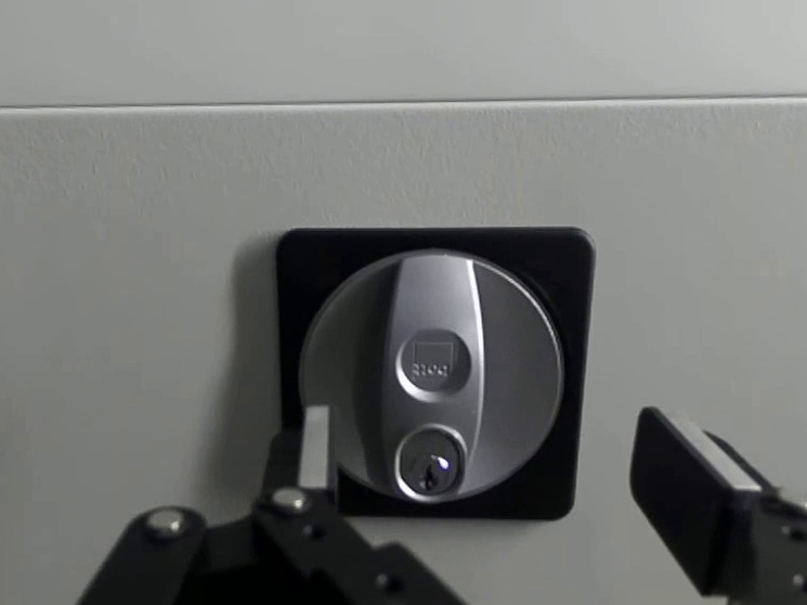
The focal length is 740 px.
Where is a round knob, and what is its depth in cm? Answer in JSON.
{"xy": [434, 370], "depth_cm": 21.6}
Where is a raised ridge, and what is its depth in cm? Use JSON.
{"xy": [434, 291], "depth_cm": 21.5}
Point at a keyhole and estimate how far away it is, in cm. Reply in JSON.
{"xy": [432, 477], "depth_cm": 22.0}
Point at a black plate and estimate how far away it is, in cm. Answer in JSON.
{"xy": [548, 489], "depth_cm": 23.3}
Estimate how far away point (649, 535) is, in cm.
23.7
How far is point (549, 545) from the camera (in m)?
0.240
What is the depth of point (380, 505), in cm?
23.7
